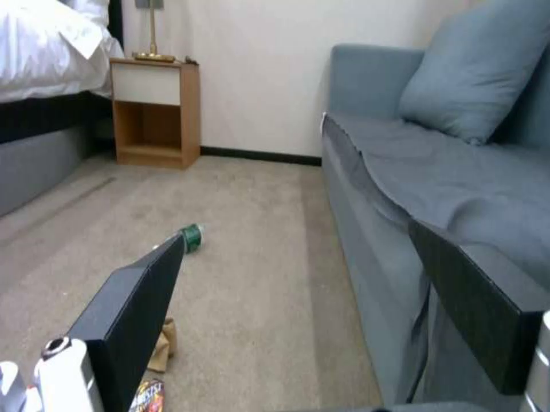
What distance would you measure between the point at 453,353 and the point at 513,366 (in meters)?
0.321

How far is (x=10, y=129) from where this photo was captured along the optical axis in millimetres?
1034

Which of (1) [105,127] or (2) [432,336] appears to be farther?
(1) [105,127]

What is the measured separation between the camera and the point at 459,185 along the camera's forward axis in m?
0.510

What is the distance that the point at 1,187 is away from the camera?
0.993 metres

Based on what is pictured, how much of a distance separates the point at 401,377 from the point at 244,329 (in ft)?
1.122

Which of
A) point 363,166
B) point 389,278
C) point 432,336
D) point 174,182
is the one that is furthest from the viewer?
point 174,182

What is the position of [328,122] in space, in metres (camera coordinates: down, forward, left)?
(-0.271, 1.267, -0.241)

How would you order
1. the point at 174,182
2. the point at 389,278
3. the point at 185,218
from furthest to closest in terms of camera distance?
1. the point at 174,182
2. the point at 185,218
3. the point at 389,278

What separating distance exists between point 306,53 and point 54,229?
1428 mm

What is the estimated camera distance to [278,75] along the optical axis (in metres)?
1.757

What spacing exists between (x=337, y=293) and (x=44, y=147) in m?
1.280

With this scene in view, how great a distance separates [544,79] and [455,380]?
1008 millimetres

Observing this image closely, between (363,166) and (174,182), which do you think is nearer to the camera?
(363,166)

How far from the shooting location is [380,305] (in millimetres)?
517

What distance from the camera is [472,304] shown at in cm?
9.0

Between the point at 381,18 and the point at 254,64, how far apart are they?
0.780 meters

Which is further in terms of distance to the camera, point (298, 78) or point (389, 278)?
point (298, 78)

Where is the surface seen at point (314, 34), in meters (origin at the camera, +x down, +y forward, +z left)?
(-0.757, 1.688, -0.237)

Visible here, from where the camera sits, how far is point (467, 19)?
114.7cm

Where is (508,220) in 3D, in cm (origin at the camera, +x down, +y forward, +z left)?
(1.8, 37.6, -31.5)

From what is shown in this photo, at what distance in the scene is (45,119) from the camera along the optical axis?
1.185 metres

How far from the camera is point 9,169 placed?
1020mm
